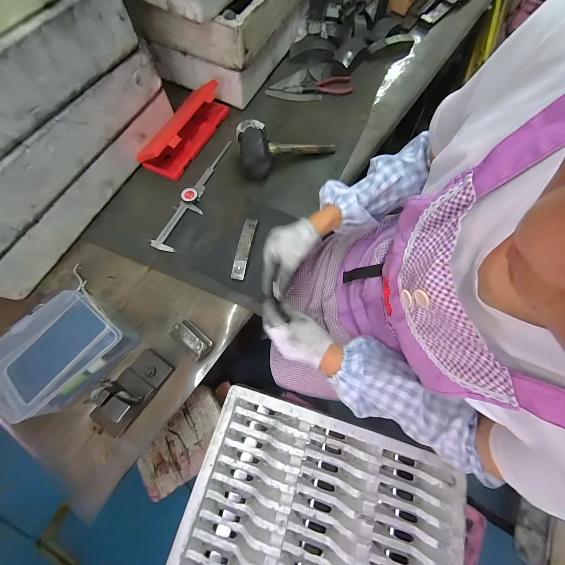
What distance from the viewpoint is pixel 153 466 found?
735mm

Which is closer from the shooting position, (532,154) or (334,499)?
(532,154)

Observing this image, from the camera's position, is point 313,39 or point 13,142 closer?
point 13,142

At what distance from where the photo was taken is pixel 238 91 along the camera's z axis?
0.613 metres

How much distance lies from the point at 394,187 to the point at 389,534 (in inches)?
27.18

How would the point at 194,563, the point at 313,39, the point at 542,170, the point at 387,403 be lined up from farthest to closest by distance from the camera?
1. the point at 313,39
2. the point at 194,563
3. the point at 387,403
4. the point at 542,170

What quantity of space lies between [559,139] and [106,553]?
1.652 m

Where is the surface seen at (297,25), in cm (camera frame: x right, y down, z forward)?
(4.3, -75.5, 70.9)

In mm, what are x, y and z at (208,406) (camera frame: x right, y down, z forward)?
(-238, 401, 780)

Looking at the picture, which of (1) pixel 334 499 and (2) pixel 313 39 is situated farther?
(2) pixel 313 39

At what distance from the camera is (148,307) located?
1.575 feet

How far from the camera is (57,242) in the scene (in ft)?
1.600

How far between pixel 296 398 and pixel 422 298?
0.507 meters

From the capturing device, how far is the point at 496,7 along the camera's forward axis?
1.090 m

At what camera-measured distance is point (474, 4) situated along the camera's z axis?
893mm

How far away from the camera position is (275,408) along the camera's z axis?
559mm

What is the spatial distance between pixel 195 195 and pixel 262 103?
346 millimetres

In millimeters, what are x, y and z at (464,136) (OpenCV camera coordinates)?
(173, -138, 229)

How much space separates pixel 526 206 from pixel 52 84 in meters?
0.620

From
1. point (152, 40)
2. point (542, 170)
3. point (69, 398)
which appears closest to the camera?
point (542, 170)

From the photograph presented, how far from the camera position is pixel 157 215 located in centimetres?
55.2

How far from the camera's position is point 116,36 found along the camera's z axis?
413 mm

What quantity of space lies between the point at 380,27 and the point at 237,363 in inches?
45.34
